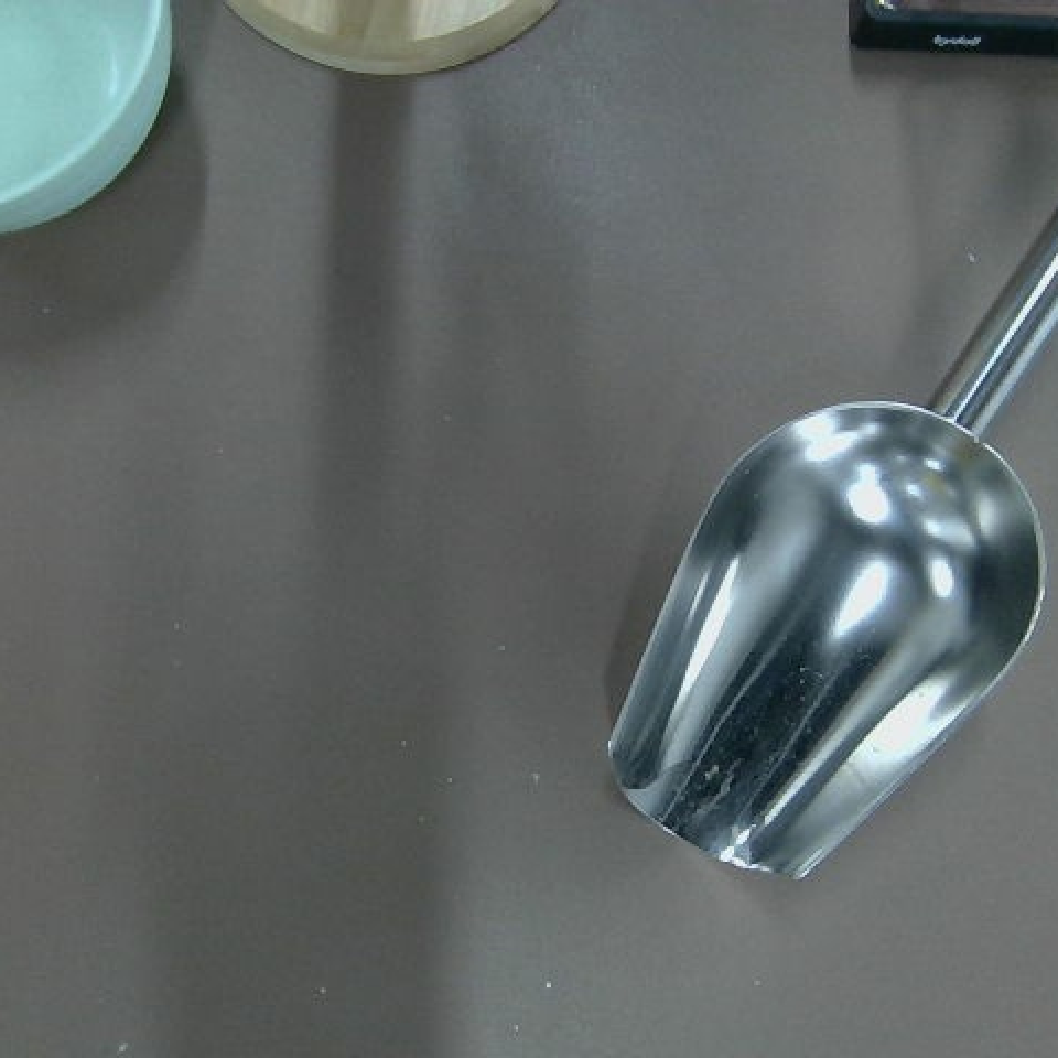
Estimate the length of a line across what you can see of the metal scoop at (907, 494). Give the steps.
Actual size ≈ 8.4 cm
Endpoints: (823, 410), (1035, 622)
Size in pixels = √((1035 − 823)² + (622 − 410)²) = 300 px
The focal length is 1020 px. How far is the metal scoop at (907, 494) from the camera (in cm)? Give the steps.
Distance = focal length × actual size ÷ size in pixels = 1020 × 8.4 ÷ 300 = 28.6 cm
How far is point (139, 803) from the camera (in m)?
0.324
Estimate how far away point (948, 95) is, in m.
0.346
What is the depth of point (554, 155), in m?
0.346
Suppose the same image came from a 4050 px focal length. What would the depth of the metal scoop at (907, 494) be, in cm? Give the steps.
Distance = focal length × actual size ÷ size in pixels = 4050 × 8.4 ÷ 300 = 113.4 cm
